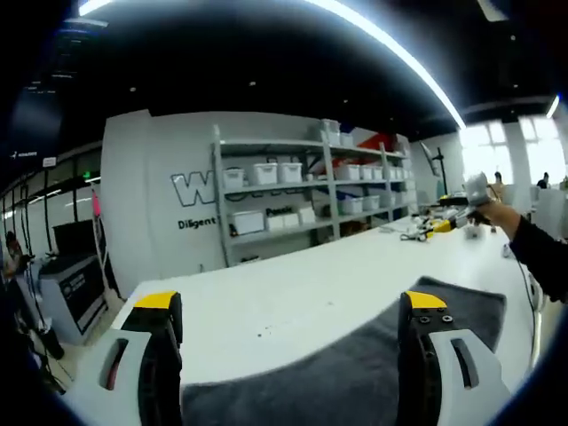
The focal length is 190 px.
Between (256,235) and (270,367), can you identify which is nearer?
(270,367)

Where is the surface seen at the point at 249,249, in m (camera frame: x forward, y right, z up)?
(2.620, -0.531, -0.536)

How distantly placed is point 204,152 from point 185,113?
29.18 inches

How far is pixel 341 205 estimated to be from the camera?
10.587ft

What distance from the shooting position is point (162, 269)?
2059 millimetres

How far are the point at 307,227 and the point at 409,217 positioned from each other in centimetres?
129.6

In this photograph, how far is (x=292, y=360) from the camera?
11.34 inches

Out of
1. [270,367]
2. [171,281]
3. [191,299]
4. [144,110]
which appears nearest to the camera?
[270,367]

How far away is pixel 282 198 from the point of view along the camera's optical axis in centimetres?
296.2

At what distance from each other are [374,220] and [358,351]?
4003 millimetres

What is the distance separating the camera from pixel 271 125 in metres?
2.900

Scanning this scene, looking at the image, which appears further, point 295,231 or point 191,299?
point 295,231

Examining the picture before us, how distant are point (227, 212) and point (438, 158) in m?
2.808

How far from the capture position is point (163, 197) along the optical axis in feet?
6.982

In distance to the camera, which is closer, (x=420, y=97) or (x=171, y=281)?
(x=171, y=281)

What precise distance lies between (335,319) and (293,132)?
3162 mm

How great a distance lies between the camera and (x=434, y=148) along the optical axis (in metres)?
4.378

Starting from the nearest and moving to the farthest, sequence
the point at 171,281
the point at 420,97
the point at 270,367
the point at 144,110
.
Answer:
the point at 270,367 < the point at 171,281 < the point at 144,110 < the point at 420,97

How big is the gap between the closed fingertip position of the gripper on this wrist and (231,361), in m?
0.326

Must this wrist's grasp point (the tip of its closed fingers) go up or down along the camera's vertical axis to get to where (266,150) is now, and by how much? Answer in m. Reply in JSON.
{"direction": "up", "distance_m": 0.906}

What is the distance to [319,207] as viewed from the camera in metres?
3.232

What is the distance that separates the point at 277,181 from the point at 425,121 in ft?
14.267

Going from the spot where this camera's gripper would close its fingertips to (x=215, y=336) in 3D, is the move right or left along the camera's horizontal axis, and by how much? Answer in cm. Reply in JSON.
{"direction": "left", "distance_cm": 17.8}

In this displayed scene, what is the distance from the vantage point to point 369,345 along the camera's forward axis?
0.287 m

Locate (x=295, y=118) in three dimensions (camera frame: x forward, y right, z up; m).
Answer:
(3.154, 0.163, 1.715)

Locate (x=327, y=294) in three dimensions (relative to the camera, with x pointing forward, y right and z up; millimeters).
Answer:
(557, 128, -264)

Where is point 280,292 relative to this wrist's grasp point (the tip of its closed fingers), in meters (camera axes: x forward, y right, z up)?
(0.491, -0.019, -0.229)
